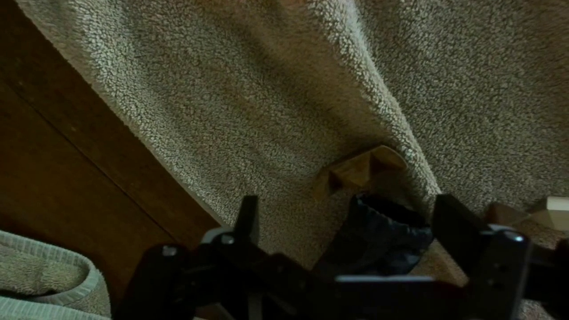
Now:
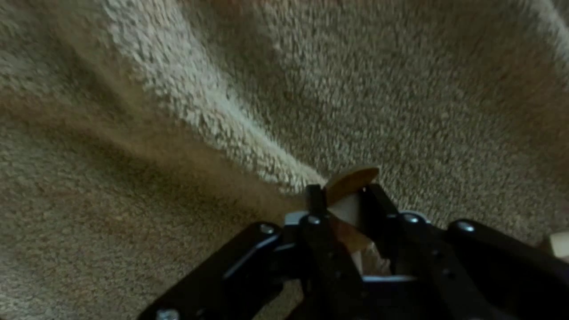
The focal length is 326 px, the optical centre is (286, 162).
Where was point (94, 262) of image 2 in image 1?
[217, 125]
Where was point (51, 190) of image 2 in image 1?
[206, 64]
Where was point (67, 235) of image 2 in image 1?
[206, 101]
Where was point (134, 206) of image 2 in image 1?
[260, 92]
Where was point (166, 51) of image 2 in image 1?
out of view
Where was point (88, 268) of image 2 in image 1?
[212, 128]
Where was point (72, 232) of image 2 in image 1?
[209, 99]
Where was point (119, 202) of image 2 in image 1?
[251, 86]
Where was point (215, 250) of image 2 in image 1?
[304, 140]
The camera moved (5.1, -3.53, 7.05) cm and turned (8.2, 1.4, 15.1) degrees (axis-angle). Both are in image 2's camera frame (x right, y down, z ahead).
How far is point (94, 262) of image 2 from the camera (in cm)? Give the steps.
Same point in image 1: (217, 125)
Lens distortion: small
With the camera's turn undone = (217, 125) rotated by (-8.2, -1.4, -15.1) degrees = (208, 192)
Parallax in x = 208 - 94 = 114 px
Pixels from centre = 208 - 286 = -78 px
Depth = (focal length · move right - pixels from centre · move ahead) / parallax = (326 · 5.1 - (-78) · 7.05) / 114 = (1662.6 - (-549.9)) / 114 = 2212.5 / 114 = 19.4 cm
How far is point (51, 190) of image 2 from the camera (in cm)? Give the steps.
Same point in image 1: (206, 64)
Lens distortion: small
With the camera's turn undone = (206, 64) rotated by (-8.2, -1.4, -15.1) degrees = (184, 137)
Parallax in x = 184 - 51 = 133 px
Pixels from centre = 184 - 286 = -102 px
Depth = (focal length · move right - pixels from centre · move ahead) / parallax = (326 · 5.1 - (-102) · 7.05) / 133 = (1662.6 - (-719.1)) / 133 = 2381.7 / 133 = 17.9 cm
